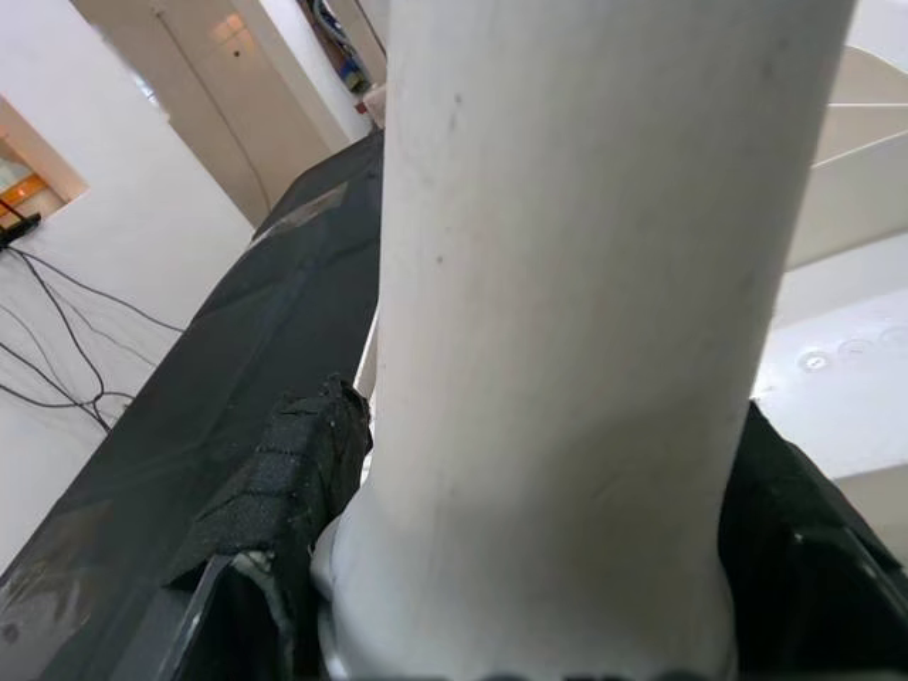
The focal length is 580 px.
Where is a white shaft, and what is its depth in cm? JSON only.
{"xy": [598, 162], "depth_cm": 4.8}
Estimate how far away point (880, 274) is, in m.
0.184
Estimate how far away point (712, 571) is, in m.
0.065
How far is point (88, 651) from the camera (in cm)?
28.2
